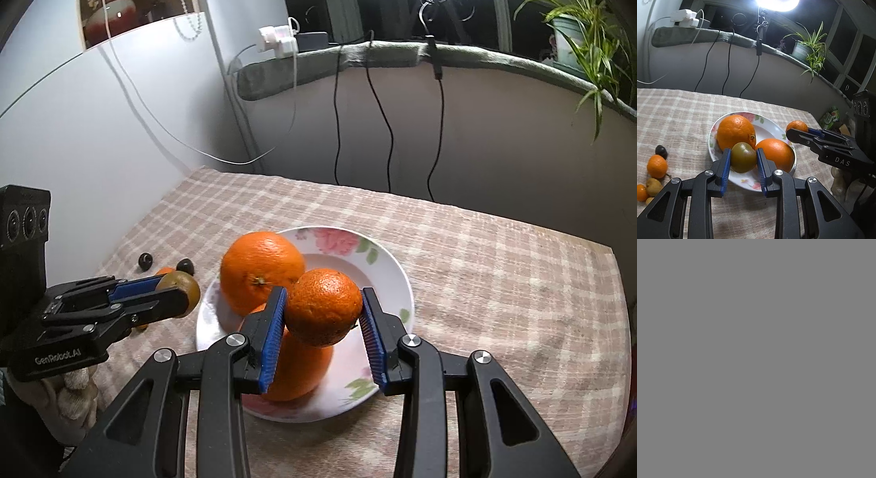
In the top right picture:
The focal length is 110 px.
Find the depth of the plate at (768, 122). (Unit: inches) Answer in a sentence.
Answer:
In camera coordinates, the plate at (768, 122) has a depth of 10.9 in.
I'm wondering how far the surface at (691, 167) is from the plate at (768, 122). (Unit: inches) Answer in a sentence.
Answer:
The actual distance between the plate at (768, 122) and the surface at (691, 167) is close to 7.8 in.
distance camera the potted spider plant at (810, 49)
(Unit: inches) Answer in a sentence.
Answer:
The distance between the lens and the potted spider plant at (810, 49) is 17.8 in.
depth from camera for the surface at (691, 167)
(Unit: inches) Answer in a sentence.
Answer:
Looking through the camera, the surface at (691, 167) is about 5.9 in away.
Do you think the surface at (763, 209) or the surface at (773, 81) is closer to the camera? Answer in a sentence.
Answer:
The nearer to the camera, of the surface at (763, 209) and the surface at (773, 81), is the surface at (763, 209).
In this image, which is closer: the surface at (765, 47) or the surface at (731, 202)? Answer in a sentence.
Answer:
Of the surface at (765, 47) and the surface at (731, 202), the one in front from the camera's view is the surface at (731, 202).
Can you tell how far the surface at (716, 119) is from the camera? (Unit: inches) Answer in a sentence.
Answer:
The picture puts the surface at (716, 119) at a depth of 10.0 in.
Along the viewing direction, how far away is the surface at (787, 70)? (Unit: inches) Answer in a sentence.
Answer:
By my estimate, the surface at (787, 70) is 18.8 in from the camera.
